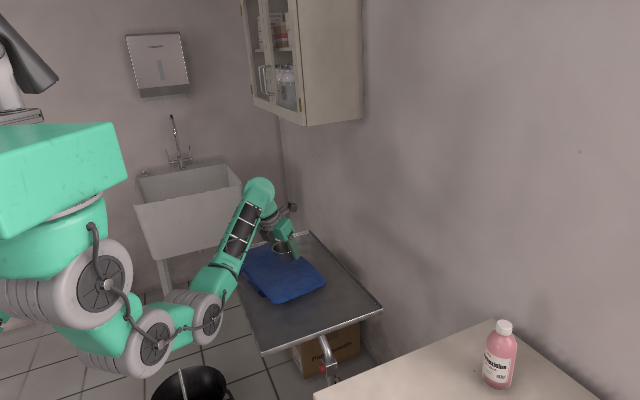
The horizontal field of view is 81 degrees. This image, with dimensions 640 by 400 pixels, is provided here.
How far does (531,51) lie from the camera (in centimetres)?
81.1

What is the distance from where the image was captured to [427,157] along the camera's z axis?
47.81 inches

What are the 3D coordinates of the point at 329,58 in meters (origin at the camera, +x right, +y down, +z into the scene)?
(0.035, -0.524, 1.394)

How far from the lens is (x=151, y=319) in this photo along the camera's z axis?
577mm

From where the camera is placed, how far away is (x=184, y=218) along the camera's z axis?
2000 millimetres

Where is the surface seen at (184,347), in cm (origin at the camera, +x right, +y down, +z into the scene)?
(-77.2, 84.0, 214.4)

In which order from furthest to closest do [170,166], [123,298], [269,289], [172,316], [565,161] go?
[170,166] → [269,289] → [565,161] → [172,316] → [123,298]

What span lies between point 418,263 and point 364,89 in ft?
2.310

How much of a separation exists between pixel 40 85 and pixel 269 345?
0.747 metres

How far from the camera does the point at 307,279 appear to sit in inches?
46.79

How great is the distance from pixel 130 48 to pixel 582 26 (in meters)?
2.086

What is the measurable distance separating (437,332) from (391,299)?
30.5 cm

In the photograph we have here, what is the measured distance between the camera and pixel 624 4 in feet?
2.099

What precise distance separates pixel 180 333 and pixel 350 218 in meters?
1.279

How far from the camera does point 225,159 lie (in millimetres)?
2583

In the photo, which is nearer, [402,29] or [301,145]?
[402,29]

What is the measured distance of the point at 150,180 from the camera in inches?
91.27

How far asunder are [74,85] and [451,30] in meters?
2.056

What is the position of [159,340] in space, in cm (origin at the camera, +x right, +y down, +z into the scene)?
(-24.9, 21.8, 58.3)

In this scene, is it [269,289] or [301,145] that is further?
[301,145]

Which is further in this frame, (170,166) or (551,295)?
(170,166)

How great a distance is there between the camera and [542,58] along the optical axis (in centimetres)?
79.2

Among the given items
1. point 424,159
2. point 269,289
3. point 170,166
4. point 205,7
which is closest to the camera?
point 269,289
